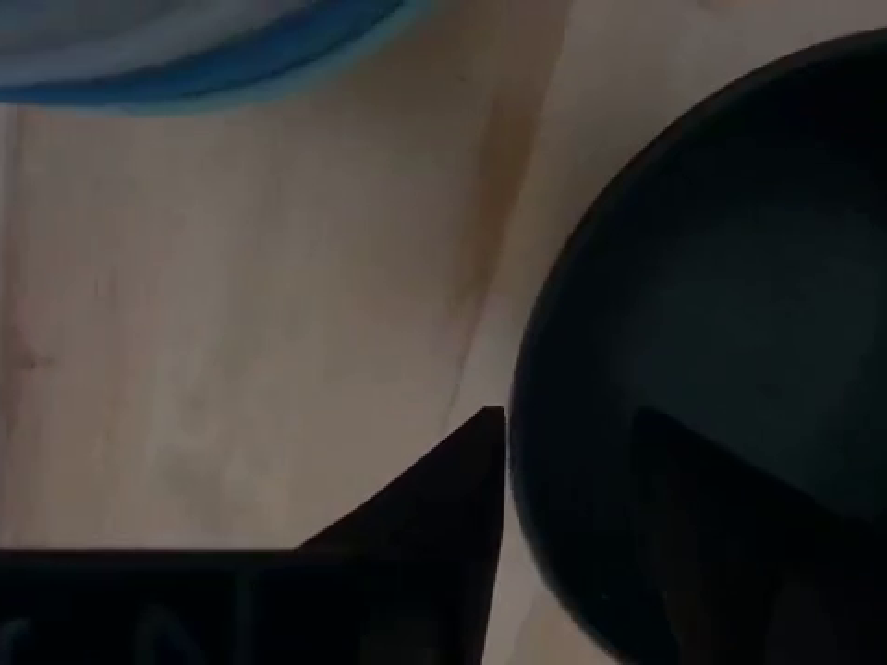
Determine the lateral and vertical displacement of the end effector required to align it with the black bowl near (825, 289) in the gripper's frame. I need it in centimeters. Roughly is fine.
Right: 7 cm, up: 1 cm.
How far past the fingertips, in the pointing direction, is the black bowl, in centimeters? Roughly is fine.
Roughly 6 cm.
